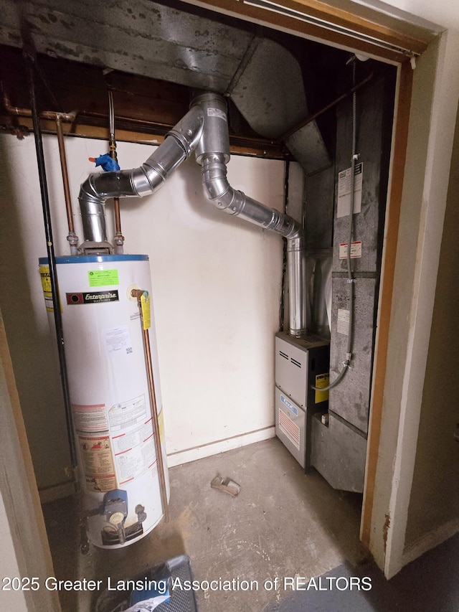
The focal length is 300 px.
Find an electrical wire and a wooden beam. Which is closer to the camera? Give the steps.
Electrical wire: at (349, 237), depth ≈ 135.1 cm
Wooden beam: at (386, 288), depth ≈ 115.4 cm
Depths: 115.4 < 135.1
Closer to the camera: wooden beam
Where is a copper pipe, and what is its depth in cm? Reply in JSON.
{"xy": [154, 407], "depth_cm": 136.4}
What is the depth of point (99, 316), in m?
1.175
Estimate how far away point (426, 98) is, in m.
0.985
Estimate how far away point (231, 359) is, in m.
1.953
